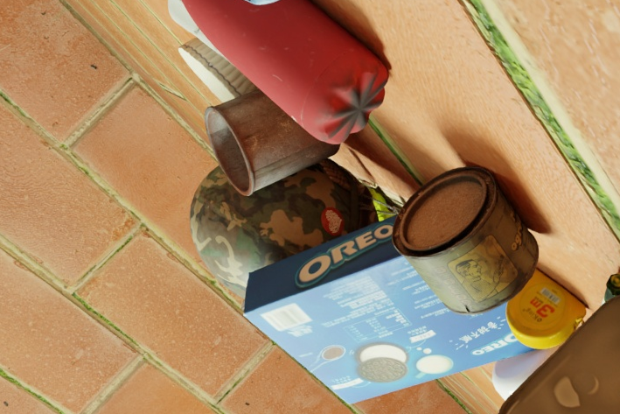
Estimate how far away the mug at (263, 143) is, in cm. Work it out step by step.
Edge pixels: (239, 192), (339, 145)
Physical size ≈ 11.0 cm
Size in pixels = √((339 - 239)² + (192 - 145)²) = 110 px
Focal length ≈ 800 px
Depth = focal length × physical size / size in pixels = 800 × 11.0 / 110 = 80.0 cm
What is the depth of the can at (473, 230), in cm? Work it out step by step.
Edge pixels: (426, 183), (504, 302)
Physical size ≈ 11.0 cm
Size in pixels = √((504 - 426)² + (302 - 183)²) = 142 px
Depth = focal length × physical size / size in pixels = 800 × 11.0 / 142 = 62.0 cm
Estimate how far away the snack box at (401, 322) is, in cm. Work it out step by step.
Edge pixels: (246, 289), (528, 348)
Physical size ≈ 28.6 cm
Size in pixels = √((528 - 246)² + (348 - 289)²) = 288 px
Depth = focal length × physical size / size in pixels = 800 × 28.6 / 288 = 79.4 cm
